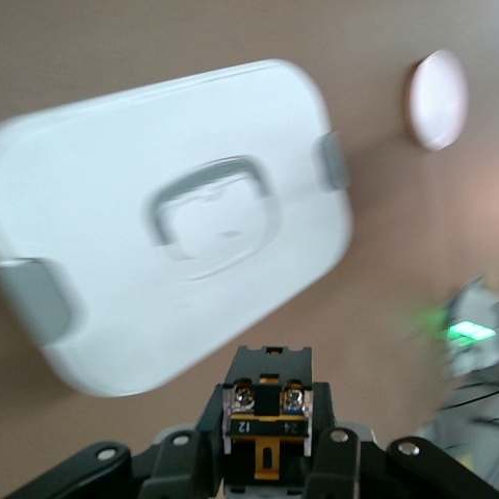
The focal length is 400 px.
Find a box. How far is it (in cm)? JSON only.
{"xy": [97, 178], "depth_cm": 30.3}
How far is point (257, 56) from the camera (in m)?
0.555
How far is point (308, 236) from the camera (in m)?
0.458
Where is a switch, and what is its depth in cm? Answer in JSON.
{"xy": [265, 411], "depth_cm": 12.7}
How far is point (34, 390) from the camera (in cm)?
43.2
